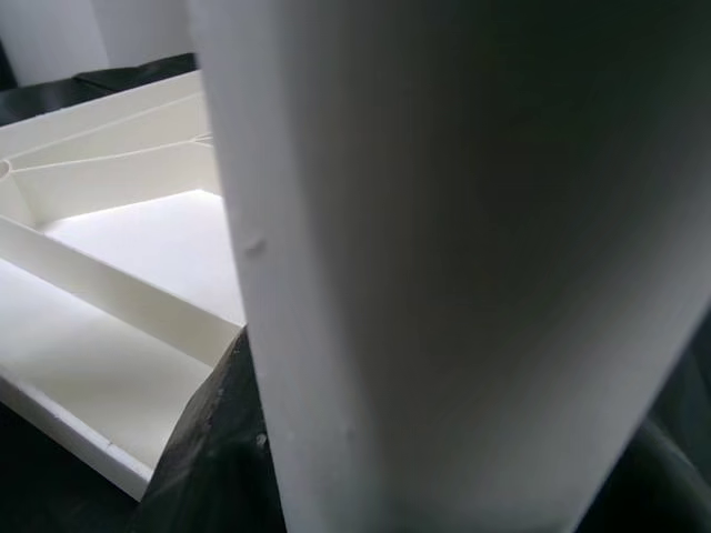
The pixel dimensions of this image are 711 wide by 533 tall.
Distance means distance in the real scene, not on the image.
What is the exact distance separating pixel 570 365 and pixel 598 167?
0.026 metres

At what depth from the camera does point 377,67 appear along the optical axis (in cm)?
4.3

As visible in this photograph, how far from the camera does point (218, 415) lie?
0.062m

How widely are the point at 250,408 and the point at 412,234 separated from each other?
3.4cm

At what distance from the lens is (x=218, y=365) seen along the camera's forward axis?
0.233 feet

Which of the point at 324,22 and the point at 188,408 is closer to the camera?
the point at 324,22

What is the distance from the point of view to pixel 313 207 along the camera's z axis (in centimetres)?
5.0

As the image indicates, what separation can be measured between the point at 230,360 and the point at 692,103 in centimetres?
6.6

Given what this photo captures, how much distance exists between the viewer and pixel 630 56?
1.65 inches

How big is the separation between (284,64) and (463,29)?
0.70 inches

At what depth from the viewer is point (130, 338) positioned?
0.615ft

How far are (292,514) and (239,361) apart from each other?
0.91 inches

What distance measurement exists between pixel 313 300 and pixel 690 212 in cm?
4.5

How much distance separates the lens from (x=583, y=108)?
44 mm

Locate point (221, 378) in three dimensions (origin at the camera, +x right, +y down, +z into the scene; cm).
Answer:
(-2.0, 1.7, 6.7)

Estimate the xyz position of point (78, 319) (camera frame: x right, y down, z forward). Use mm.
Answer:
(-123, 26, 199)

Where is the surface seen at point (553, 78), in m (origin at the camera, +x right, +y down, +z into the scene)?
(0.019, -0.017, 0.042)

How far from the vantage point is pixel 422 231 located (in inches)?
1.89

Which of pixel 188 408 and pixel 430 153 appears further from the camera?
pixel 188 408

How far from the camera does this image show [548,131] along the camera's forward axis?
44mm
